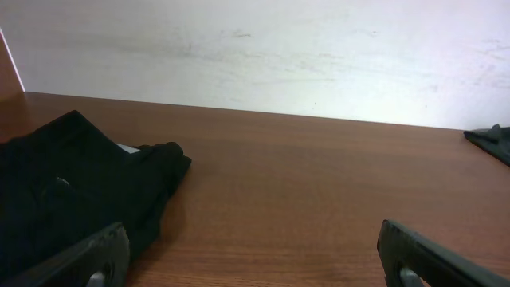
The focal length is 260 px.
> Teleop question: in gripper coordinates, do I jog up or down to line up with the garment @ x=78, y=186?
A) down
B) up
A
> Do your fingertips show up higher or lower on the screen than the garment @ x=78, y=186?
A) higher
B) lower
B
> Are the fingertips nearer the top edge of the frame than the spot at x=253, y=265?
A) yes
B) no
A
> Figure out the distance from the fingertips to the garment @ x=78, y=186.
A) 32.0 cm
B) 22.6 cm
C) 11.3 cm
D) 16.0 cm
A
